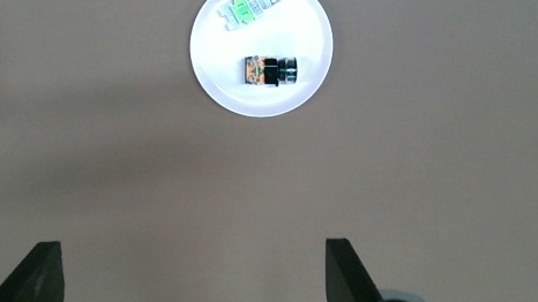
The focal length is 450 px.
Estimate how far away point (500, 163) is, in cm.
62.3
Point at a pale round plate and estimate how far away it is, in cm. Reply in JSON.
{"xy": [293, 29], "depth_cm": 58.7}
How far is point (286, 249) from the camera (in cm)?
64.2
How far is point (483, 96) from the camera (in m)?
0.606
